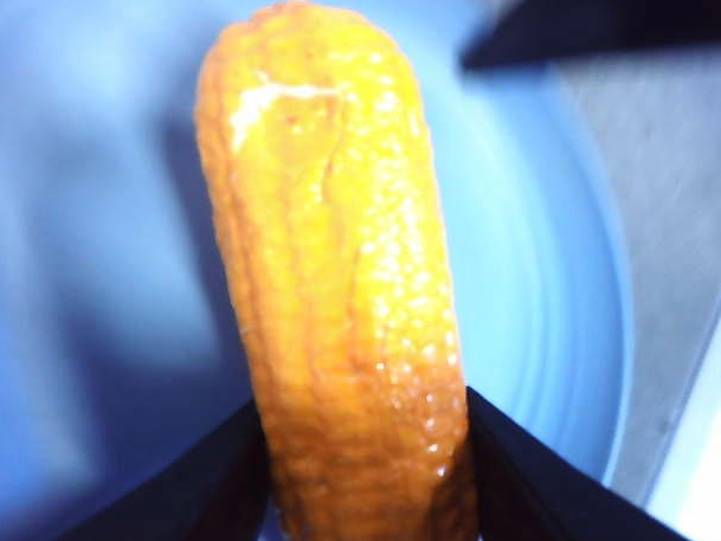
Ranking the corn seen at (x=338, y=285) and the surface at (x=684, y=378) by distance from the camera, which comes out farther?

The surface at (x=684, y=378).

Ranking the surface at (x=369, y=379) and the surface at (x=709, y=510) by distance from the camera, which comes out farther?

The surface at (x=709, y=510).

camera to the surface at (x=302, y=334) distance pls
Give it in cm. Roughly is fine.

10 cm.

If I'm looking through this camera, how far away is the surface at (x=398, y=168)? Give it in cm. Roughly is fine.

10 cm.

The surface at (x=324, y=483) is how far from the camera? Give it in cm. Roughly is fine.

9 cm.

